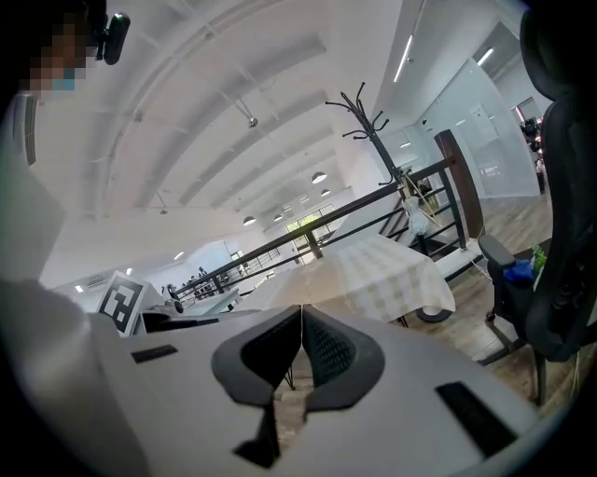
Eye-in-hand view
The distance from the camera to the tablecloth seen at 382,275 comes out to 0.42 meters.
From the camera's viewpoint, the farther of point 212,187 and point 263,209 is point 263,209.
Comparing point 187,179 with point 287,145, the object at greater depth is point 287,145.
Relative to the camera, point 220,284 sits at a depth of 1.66 meters.
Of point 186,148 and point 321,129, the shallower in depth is point 186,148.
